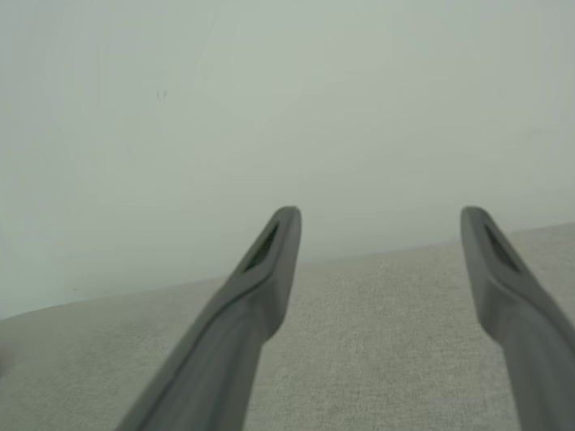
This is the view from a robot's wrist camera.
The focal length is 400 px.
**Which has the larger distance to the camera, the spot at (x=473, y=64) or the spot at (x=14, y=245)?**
The spot at (x=14, y=245).

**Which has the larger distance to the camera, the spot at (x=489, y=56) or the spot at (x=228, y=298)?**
The spot at (x=489, y=56).

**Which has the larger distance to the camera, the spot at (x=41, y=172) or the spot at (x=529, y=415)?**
The spot at (x=41, y=172).

